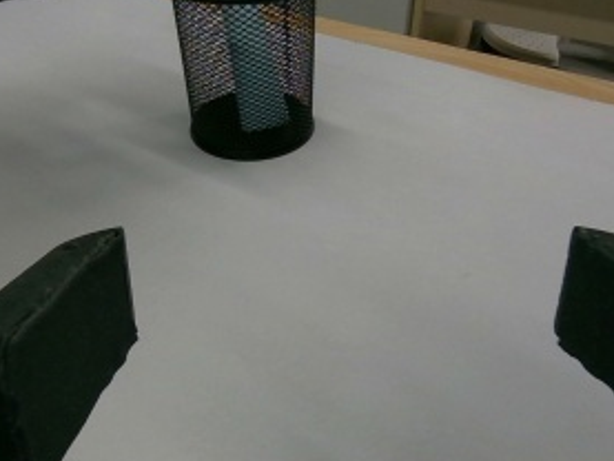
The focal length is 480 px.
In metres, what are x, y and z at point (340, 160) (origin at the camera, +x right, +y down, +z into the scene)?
(0.021, -0.043, 0.297)

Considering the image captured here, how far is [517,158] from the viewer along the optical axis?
29.7 cm

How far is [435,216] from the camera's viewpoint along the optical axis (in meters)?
0.257

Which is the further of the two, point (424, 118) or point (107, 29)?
point (107, 29)

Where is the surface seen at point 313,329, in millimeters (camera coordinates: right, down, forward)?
(3, 41, 203)

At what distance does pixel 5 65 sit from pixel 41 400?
0.441 meters

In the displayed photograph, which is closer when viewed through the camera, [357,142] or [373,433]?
[373,433]

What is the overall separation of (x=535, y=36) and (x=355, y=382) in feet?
6.502

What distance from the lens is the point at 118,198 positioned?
0.268 meters

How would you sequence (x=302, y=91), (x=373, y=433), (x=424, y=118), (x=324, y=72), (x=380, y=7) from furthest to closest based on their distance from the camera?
(x=380, y=7) > (x=324, y=72) > (x=424, y=118) > (x=302, y=91) > (x=373, y=433)

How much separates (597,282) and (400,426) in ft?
0.356

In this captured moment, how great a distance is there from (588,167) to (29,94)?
396 millimetres

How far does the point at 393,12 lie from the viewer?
56.97 inches

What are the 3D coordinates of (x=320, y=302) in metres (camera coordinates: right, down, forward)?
(0.006, 0.032, 0.213)

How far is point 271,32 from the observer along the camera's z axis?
25.0 cm

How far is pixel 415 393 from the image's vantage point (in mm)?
181

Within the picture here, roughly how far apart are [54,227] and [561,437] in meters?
0.246

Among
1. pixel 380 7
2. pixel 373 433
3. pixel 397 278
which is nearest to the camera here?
pixel 373 433

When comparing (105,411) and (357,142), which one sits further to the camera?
(357,142)

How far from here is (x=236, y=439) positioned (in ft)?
0.551

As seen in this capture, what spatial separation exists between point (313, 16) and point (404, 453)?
22.6cm

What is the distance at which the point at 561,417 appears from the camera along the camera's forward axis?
17.3 cm

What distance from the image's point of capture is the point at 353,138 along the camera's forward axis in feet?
1.037
